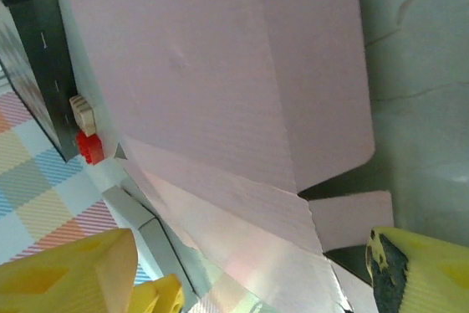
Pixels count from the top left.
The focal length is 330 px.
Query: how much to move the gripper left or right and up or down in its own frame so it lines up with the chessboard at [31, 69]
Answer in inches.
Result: 8.9 in to the left, then 1.2 in down.
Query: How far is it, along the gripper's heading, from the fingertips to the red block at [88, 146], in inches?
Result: Approximately 13.0 in.
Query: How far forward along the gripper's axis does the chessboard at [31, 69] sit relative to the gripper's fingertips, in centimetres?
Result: Approximately 26.0 cm.
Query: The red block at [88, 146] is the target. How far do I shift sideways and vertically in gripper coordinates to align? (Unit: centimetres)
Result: 22.6 cm to the left, then 16.4 cm down.
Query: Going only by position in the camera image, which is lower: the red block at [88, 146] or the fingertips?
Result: The fingertips.
